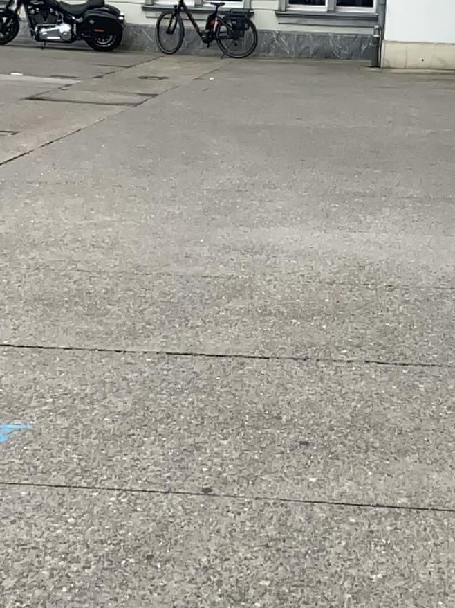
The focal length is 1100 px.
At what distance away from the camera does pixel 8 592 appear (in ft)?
8.40

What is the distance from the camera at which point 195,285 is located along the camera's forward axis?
4.98m

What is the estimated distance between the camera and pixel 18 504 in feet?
9.78

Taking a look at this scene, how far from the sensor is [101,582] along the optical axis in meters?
2.60

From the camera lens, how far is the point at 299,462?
3226 mm

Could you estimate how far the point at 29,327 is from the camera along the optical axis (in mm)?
4414

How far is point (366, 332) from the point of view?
4.34 metres

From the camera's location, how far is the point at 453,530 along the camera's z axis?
2.83 m

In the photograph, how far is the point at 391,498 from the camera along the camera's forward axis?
3.00 metres
